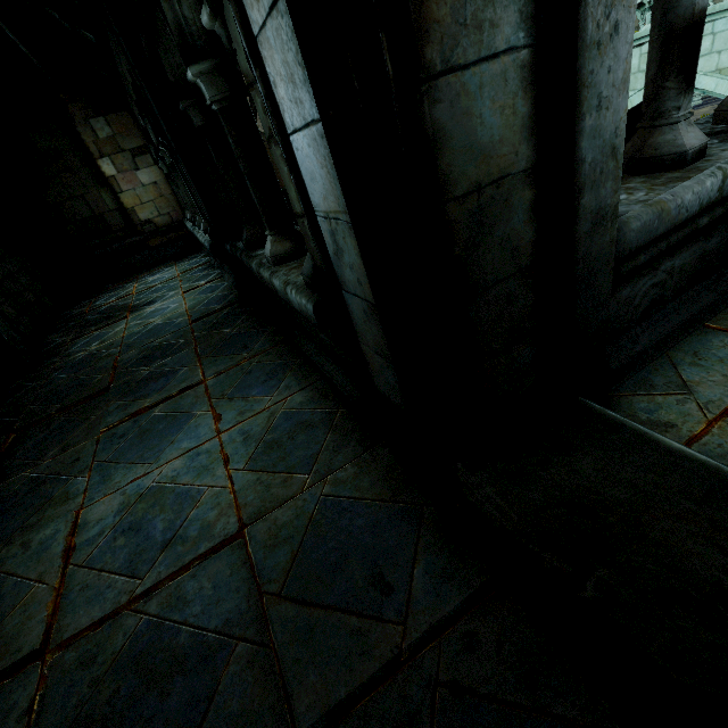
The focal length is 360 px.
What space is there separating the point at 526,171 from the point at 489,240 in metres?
0.26

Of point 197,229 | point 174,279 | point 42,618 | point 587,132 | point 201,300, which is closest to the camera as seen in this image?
point 587,132

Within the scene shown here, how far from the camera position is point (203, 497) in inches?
87.8

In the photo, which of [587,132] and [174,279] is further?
[174,279]

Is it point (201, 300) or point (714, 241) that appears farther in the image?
point (201, 300)

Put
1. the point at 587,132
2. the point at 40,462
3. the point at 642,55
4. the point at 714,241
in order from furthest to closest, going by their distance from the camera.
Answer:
the point at 642,55, the point at 40,462, the point at 714,241, the point at 587,132

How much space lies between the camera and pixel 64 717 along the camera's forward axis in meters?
1.47

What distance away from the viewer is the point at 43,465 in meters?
3.07

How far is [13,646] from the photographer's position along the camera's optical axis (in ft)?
5.66

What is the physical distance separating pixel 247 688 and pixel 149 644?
1.86ft

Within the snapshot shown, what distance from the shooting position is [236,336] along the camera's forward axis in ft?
13.6

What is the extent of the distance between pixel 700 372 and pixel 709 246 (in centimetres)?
90

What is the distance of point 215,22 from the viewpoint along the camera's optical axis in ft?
4.90

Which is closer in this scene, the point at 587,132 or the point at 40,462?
the point at 587,132

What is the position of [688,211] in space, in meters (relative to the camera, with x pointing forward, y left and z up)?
(1.77, -1.58, 0.74)

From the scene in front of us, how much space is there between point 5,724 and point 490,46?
305cm

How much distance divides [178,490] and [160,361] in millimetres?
2397

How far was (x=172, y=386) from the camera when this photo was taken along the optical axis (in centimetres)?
354

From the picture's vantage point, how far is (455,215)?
4.00 feet

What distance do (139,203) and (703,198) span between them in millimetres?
11050

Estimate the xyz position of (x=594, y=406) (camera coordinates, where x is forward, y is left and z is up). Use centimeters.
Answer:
(181, -115, -21)

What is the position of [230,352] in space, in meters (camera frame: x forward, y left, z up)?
(3.83, 1.41, 0.13)

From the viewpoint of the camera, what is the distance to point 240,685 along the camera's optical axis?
139cm
